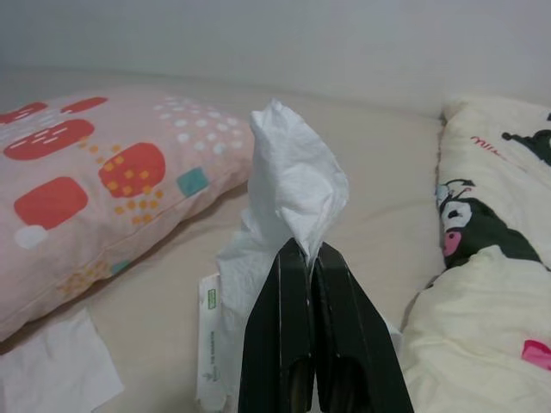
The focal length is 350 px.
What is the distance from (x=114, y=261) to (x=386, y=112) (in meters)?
0.702

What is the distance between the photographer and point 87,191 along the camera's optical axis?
37.5 cm

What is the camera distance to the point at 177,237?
47.9 centimetres

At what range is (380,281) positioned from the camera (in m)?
0.469

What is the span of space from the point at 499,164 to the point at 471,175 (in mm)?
86

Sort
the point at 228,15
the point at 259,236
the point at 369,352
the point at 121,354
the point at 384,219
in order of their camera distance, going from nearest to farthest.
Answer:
the point at 369,352
the point at 259,236
the point at 121,354
the point at 384,219
the point at 228,15

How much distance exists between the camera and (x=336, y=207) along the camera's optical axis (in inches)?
4.20

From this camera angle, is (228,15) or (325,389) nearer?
(325,389)

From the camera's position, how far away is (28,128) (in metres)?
0.438

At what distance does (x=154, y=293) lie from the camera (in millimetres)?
425

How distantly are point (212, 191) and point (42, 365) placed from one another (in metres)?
0.260

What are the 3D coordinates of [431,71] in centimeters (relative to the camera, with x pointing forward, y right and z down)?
(81.8, 35.9, -30.9)

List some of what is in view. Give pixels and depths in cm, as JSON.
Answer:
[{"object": "white tissue", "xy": [288, 184], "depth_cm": 10.7}]

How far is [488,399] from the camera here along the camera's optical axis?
1.068 feet

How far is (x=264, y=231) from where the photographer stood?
0.126m

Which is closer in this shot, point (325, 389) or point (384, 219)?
point (325, 389)

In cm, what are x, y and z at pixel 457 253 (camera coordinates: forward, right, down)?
(49.3, 25.2, 7.0)
